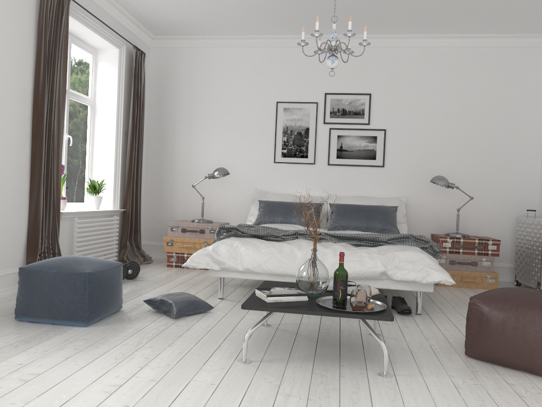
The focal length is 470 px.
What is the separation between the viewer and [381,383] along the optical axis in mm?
2360

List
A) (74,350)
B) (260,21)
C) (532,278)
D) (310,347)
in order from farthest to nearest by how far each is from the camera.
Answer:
(260,21)
(532,278)
(310,347)
(74,350)

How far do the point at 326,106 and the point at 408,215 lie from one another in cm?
175

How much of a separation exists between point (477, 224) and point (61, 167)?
4.89 m

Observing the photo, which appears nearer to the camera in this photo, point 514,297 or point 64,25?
point 514,297

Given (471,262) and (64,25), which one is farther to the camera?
(471,262)

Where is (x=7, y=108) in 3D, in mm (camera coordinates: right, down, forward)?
(-2130, -763, 3790)

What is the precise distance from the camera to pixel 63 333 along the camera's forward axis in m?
2.94

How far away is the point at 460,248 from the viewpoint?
5.23m

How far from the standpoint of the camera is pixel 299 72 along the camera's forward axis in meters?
6.18

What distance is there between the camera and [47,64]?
418 cm

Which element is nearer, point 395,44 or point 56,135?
point 56,135

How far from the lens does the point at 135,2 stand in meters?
5.29

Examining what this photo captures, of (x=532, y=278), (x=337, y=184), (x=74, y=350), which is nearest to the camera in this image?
(x=74, y=350)

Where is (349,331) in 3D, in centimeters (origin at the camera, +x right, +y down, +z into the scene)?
(54, 89, 327)

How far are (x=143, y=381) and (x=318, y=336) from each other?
1461 millimetres

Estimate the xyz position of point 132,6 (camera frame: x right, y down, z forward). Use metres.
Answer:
(-1.60, -2.26, 5.39)

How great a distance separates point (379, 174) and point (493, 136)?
146 cm

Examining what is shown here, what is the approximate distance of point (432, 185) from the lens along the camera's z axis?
5946 millimetres

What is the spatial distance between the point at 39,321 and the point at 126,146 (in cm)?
318

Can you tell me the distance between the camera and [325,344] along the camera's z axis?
9.67 ft

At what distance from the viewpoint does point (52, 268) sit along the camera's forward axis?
3.12 m

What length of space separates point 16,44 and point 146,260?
2935 millimetres
